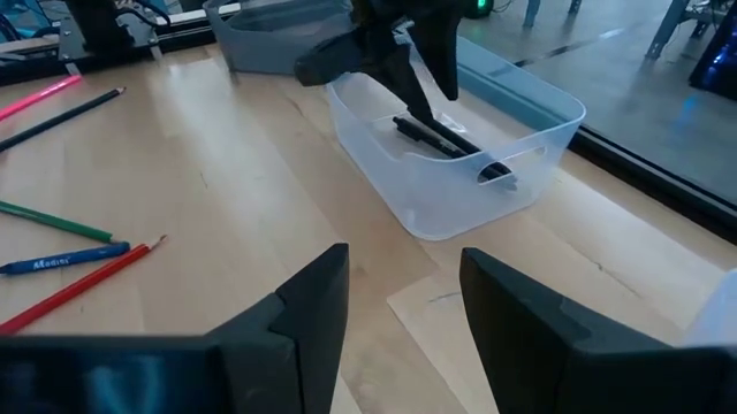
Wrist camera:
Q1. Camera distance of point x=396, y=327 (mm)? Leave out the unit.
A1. 228

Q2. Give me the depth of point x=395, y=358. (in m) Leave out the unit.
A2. 0.213

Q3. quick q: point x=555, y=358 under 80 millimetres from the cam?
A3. Yes

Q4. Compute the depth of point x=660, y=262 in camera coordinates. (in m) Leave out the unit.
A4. 0.260

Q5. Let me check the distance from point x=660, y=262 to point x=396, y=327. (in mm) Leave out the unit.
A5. 193

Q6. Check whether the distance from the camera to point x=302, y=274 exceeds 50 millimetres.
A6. Yes

